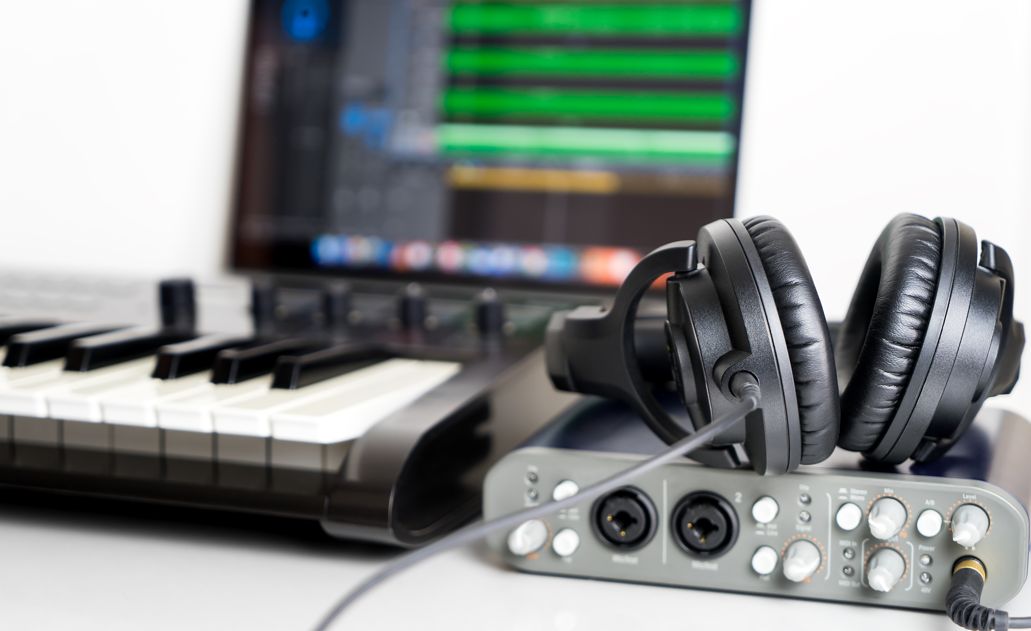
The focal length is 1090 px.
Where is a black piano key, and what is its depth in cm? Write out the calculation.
Location: (119, 346)
Opposite edges: (65, 359), (195, 333)
Size in pixels = √((195 − 65)² + (359 − 333)²) = 133 px
Physical size ≈ 6.8 cm
Distance from the camera = focal length × physical size / size in pixels = 1090 × 6.8 / 133 = 55.7 cm
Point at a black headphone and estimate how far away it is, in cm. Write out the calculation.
Location: (786, 342)
Opposite edges: (546, 351), (1020, 338)
Size in pixels = √((1020 − 546)² + (351 − 338)²) = 474 px
Physical size ≈ 17.9 cm
Distance from the camera = focal length × physical size / size in pixels = 1090 × 17.9 / 474 = 41.2 cm
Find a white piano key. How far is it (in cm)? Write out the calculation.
Location: (281, 398)
Opposite edges: (215, 425), (417, 361)
Size in pixels = √((417 − 215)² + (425 − 361)²) = 212 px
Physical size ≈ 9.3 cm
Distance from the camera = focal length × physical size / size in pixels = 1090 × 9.3 / 212 = 47.8 cm
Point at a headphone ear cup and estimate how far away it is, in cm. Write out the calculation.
Location: (801, 336)
Opposite edges: (772, 219), (830, 454)
Size in pixels = √((830 − 772)² + (454 − 219)²) = 242 px
Physical size ≈ 8.8 cm
Distance from the camera = focal length × physical size / size in pixels = 1090 × 8.8 / 242 = 39.6 cm
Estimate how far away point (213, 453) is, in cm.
47.2
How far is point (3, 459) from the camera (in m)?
0.492
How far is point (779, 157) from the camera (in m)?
0.803
